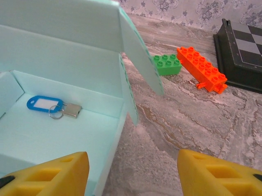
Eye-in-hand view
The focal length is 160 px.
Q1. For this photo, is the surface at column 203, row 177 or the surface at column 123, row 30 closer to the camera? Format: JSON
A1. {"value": "surface at column 203, row 177"}

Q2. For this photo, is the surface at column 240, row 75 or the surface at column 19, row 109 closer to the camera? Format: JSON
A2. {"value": "surface at column 19, row 109"}

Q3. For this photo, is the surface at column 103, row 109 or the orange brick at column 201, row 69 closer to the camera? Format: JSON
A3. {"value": "surface at column 103, row 109"}

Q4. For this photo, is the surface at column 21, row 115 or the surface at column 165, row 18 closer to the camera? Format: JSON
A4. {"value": "surface at column 21, row 115"}

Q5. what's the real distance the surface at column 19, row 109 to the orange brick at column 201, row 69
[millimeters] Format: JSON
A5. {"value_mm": 282}

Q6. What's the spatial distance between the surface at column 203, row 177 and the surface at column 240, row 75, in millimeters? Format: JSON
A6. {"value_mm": 271}

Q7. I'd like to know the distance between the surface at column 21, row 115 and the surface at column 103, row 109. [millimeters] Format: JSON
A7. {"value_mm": 103}

